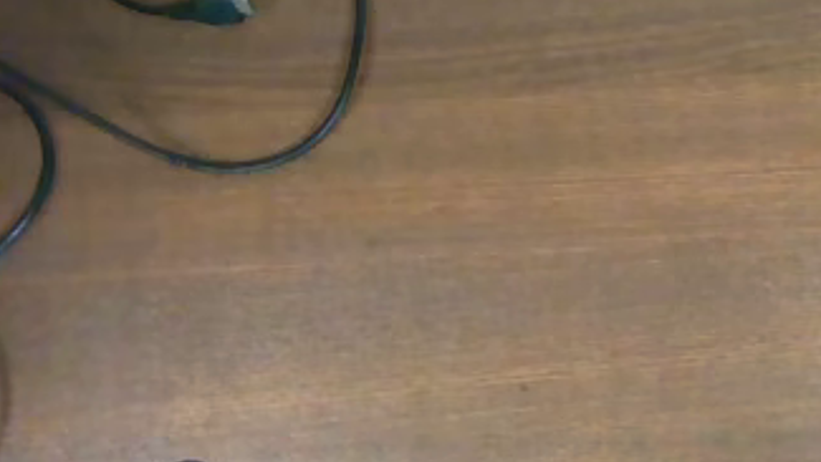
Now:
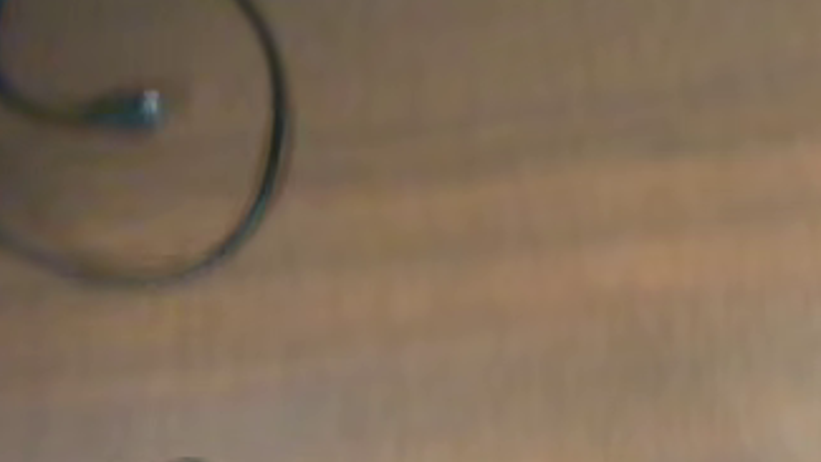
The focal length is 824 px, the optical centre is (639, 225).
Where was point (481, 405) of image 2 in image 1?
[542, 304]
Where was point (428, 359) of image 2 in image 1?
[494, 258]
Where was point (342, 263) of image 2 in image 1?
[415, 162]
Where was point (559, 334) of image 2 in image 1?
[620, 242]
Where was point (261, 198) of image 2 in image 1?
[341, 95]
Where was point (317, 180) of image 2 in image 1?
[394, 81]
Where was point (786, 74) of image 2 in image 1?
out of view
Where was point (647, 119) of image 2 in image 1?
[717, 39]
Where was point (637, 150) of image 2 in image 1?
[705, 69]
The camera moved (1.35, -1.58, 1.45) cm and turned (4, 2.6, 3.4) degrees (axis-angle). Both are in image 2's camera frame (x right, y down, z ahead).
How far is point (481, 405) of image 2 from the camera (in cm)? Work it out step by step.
Match in image 1: (542, 304)
Lens distortion: small
With the camera's turn undone = (542, 304) rotated by (-4, -2.6, -3.4) degrees = (509, 370)
Parallax in y = 370 - 405 = -35 px
Pixels from centre = 370 - 225 = 145 px
Depth = (focal length * move down - pixels from centre * move ahead) / parallax = (824 * (-1.58) - 145 * 1.45) / (-35) = (-1301.92 - 210.25) / (-35) = -1512.17 / (-35) = 43.2 cm
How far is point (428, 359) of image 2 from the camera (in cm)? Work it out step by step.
Match in image 1: (494, 258)
Lens distortion: small
With the camera's turn undone = (494, 258) rotated by (-4, -2.6, -3.4) degrees = (458, 326)
Parallax in y = 326 - 359 = -33 px
Pixels from centre = 326 - 225 = 101 px
Depth = (focal length * move down - pixels from centre * move ahead) / parallax = (824 * (-1.58) - 101 * 1.45) / (-33) = (-1301.92 - 146.45) / (-33) = -1448.37 / (-33) = 43.9 cm
